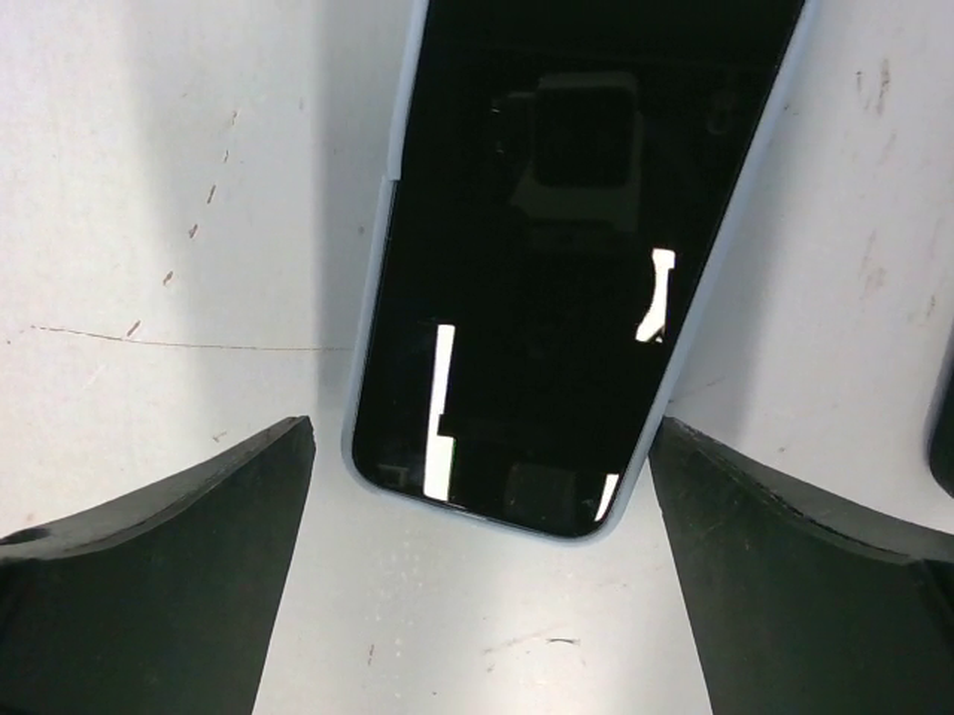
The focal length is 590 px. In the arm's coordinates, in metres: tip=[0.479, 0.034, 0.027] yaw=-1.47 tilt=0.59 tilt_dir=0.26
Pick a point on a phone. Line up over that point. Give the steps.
Phone: pixel (577, 140)
Spot straight below the gripper: (478, 428)
Offset right in the image ≈ 0.022 m
Offset up in the image ≈ 0.068 m
Image right, in the arm's axes = (cos(yaw), sin(yaw)) = (cos(-1.47), sin(-1.47)) = (0.101, -0.995)
Image up, in the arm's axes = (-sin(yaw), cos(yaw)) = (0.995, 0.101)
Move = offset right × image right + offset up × image up = 0.022 × (0.101, -0.995) + 0.068 × (0.995, 0.101) = (0.070, -0.015) m
New position = tip + move = (0.479, 0.034) + (0.070, -0.015) = (0.549, 0.019) m
Distance to move = √(0.070² + (-0.015)²) = 0.072 m
Lined up already (within 0.02 m)? 0.072 ≥ 0.02, so no
